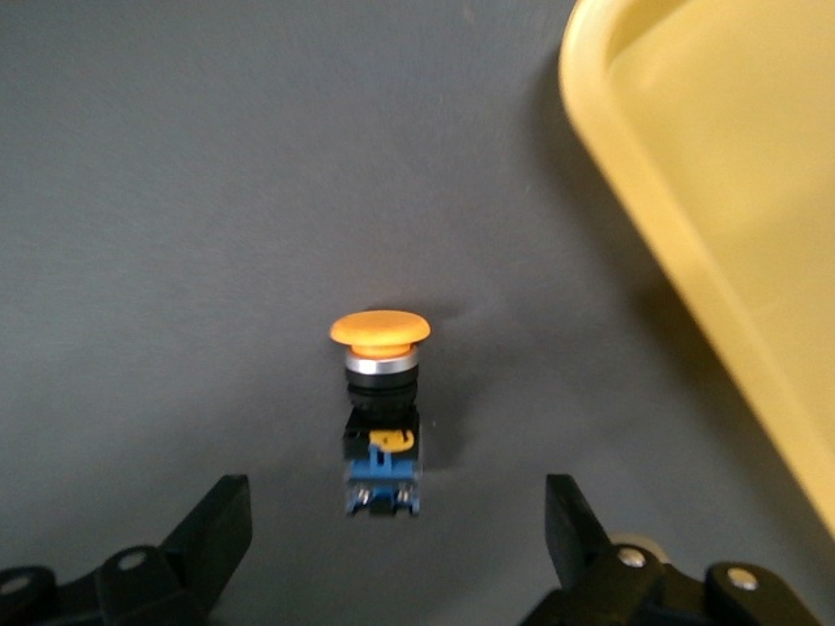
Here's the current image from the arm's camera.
At full length, the yellow-capped button at (375, 333) measures close to 1.5 inches.
The distance between the camera and the yellow-capped button at (375, 333) comes out to 7.5 inches.
